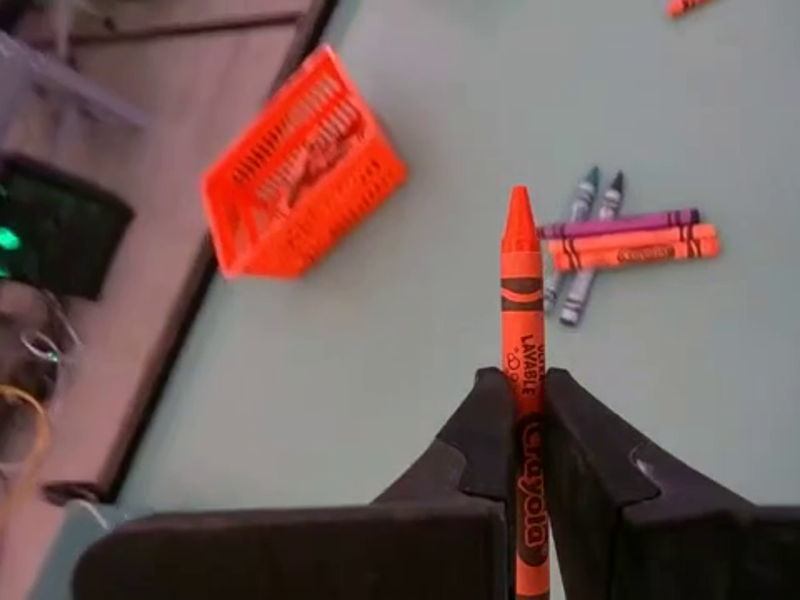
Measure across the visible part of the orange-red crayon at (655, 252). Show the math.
Actual span ≈ 8.3 cm
Edge pixels: (556, 264), (718, 246)
Span in pixels = √((718 − 556)² + (264 − 246)²) = 163 px
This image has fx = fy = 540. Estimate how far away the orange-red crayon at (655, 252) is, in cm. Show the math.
Distance = focal length × actual span / span in pixels = 540 × 8.3 / 163 = 27.5 cm
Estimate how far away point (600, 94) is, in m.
0.33
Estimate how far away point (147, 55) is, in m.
2.17
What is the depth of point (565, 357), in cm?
29.7
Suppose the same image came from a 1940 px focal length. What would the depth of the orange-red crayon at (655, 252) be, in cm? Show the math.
Distance = focal length × actual span / span in pixels = 1940 × 8.3 / 163 = 98.8 cm
